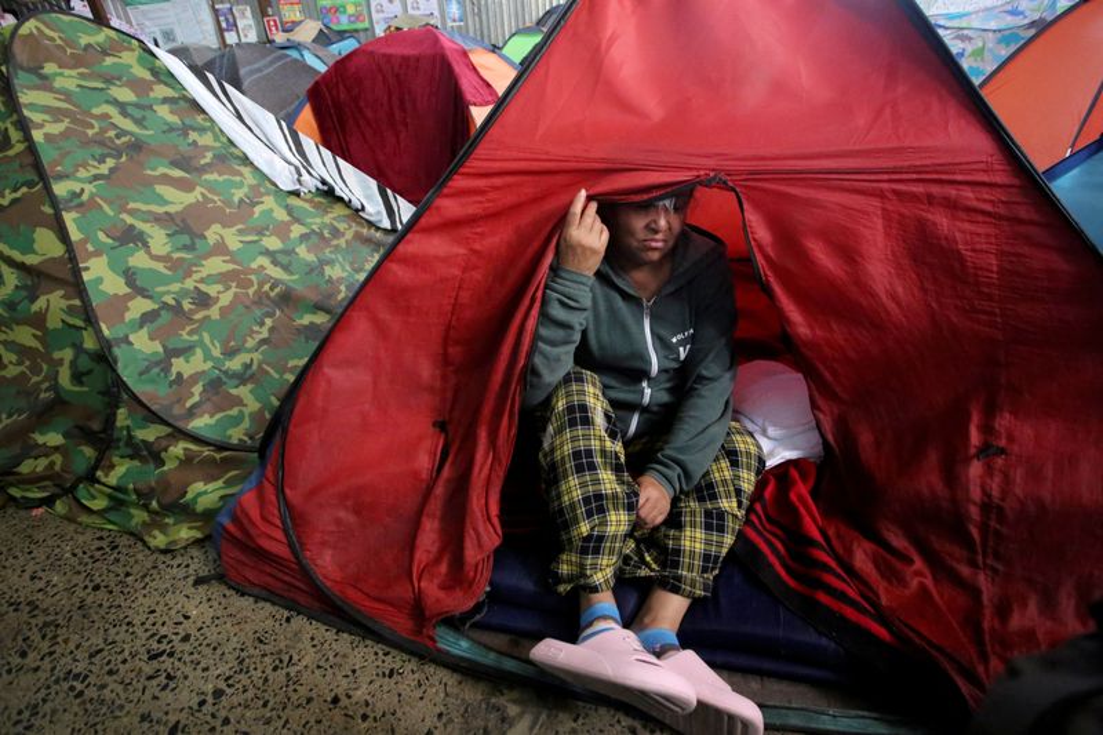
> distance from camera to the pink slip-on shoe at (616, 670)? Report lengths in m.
1.063 metres
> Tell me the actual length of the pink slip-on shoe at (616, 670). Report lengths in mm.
255 millimetres
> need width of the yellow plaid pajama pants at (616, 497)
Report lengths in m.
0.444 metres
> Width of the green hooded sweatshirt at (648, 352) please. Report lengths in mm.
476 millimetres
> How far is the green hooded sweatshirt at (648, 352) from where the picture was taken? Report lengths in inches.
55.1 inches
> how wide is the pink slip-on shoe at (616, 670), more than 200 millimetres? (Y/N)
N
